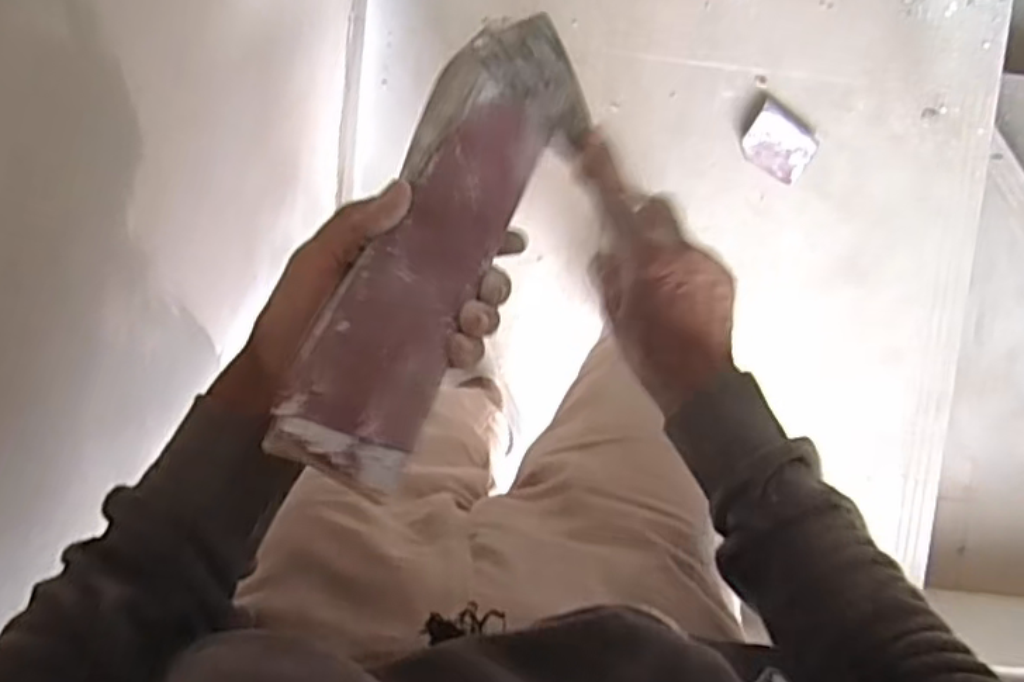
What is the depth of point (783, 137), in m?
1.149
